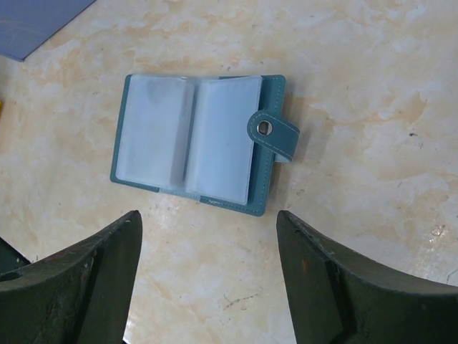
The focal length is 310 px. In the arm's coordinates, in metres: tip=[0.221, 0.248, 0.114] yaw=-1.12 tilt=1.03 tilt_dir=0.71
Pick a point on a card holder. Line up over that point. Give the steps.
Card holder: at (200, 143)
Where the gripper would land: (257, 213)
Gap right in the picture ≈ -0.046 m
Gap up in the picture ≈ 0.056 m
Picture right, in the arm's axes = (cos(yaw), sin(yaw)) = (cos(-1.12), sin(-1.12)) = (0.436, -0.900)
Picture up, in the arm's axes = (-sin(yaw), cos(yaw)) = (0.900, 0.436)
Move = gap right × picture right + gap up × picture up = -0.046 × (0.436, -0.900) + 0.056 × (0.900, 0.436) = (0.030, 0.066) m
Target = tip + move = (0.221, 0.248) + (0.030, 0.066) = (0.251, 0.314) m
Length of the move = √(0.030² + 0.066²) = 0.072 m
Lined up to begin with (within 0.02 m)? 0.072 ≥ 0.02, so no
